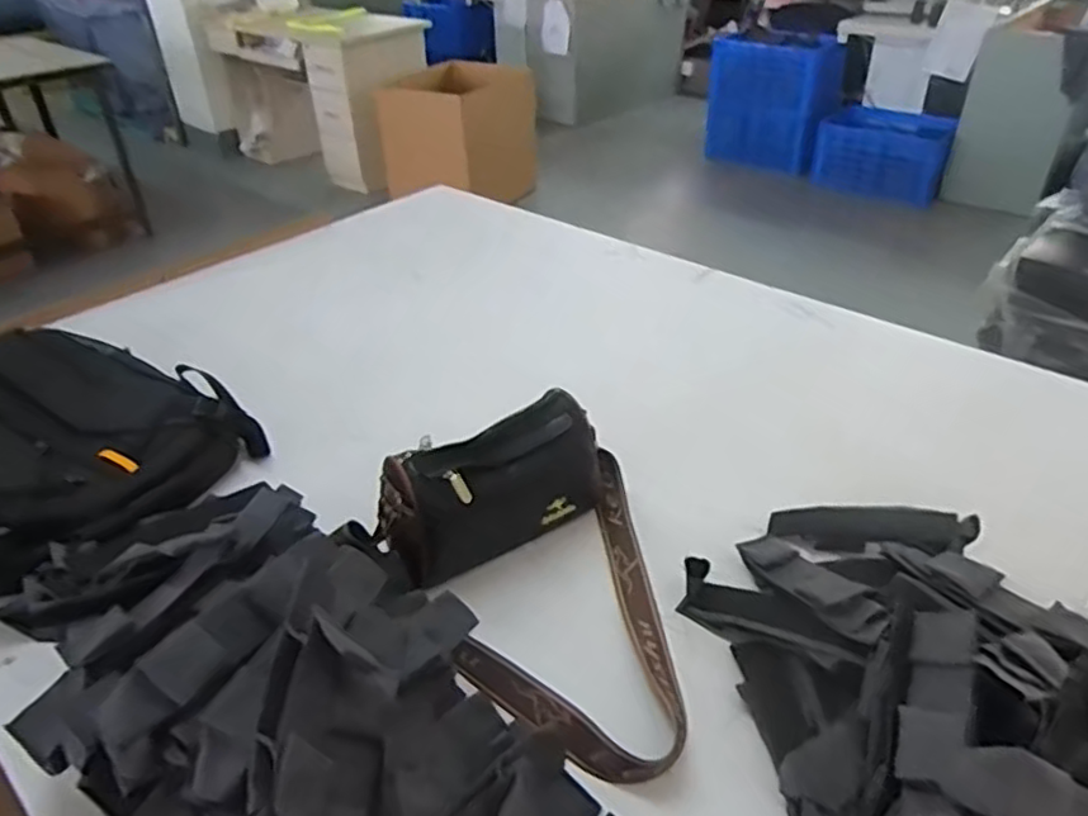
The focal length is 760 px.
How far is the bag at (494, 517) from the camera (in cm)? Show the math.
Edges: (421, 437), (682, 750)
Real span: about 39.1 cm
Span in pixels = sqrt((682 - 421)^2 + (750 - 437)^2) = 408 px
Depth = focal length * real span / span in pixels = 760 * 39.1 / 408 = 72.8 cm
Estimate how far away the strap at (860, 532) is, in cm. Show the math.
Edges: (767, 527), (980, 530)
Real span: about 21.8 cm
Span in pixels = sqrt((980 - 767)^2 + (530 - 527)^2) = 213 px
Depth = focal length * real span / span in pixels = 760 * 21.8 / 213 = 77.8 cm
